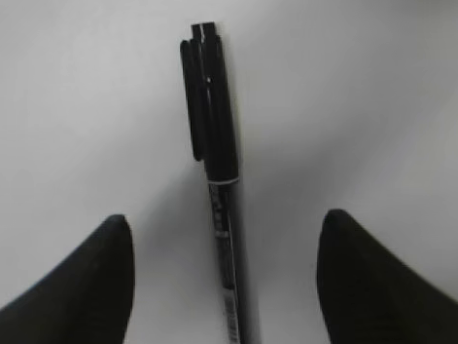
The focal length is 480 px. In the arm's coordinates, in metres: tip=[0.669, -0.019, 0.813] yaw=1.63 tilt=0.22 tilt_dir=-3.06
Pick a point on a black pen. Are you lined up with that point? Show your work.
Black pen: at (212, 127)
Going straight down, the gripper lands at: (226, 207)
Error right in the picture ~ -0.004 m
Error up in the picture ~ 0.026 m
Picture right, in the arm's axes = (cos(yaw), sin(yaw)) = (cos(1.63), sin(1.63)) = (-0.059, 0.998)
Picture up, in the arm's axes = (-sin(yaw), cos(yaw)) = (-0.998, -0.059)
Move = error right * picture right + error up * picture up = -0.004 * (-0.059, 0.998) + 0.026 * (-0.998, -0.059) = (-0.026, -0.006) m
Goal = tip + move = (0.669, -0.019) + (-0.026, -0.006) = (0.643, -0.025) m
Length of the move = sqrt((-0.026)**2 + (-0.006)**2) = 0.027 m
Lined up (within 0.02 m)? 0.027 >= 0.02, so no
